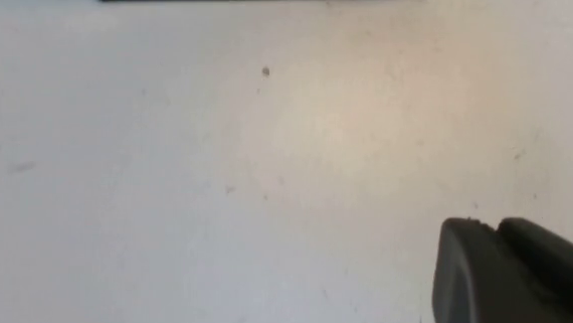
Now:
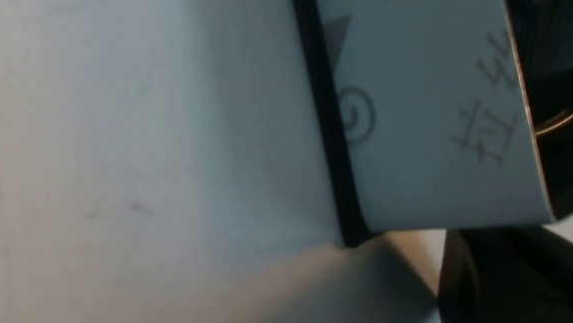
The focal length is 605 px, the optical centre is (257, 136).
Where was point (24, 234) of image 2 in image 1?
out of view
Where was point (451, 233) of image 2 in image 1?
on the gripper
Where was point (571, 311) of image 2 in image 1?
on the gripper
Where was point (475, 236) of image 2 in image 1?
on the gripper
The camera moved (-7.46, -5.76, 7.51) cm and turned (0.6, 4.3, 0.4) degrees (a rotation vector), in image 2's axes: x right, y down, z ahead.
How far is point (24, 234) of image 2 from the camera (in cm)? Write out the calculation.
Same point in image 1: out of view, so can't triangulate
Estimated depth: about 10.1 cm
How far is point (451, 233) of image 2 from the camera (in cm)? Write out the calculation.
Same point in image 1: it moves with the camera, so can't triangulate
Estimated depth: about 10.6 cm
